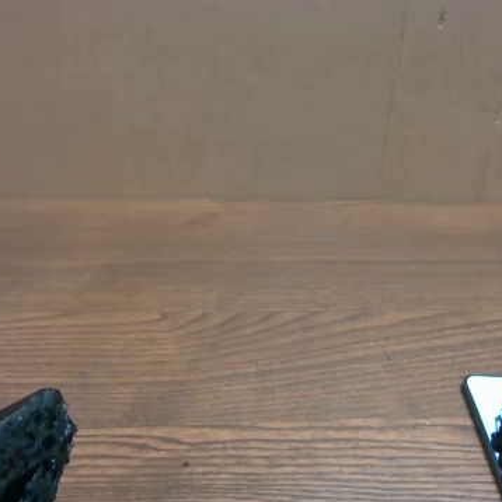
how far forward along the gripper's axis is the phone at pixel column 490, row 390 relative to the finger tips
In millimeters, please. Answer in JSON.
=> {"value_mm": 176}
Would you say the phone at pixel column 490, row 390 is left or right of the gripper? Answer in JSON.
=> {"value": "right"}
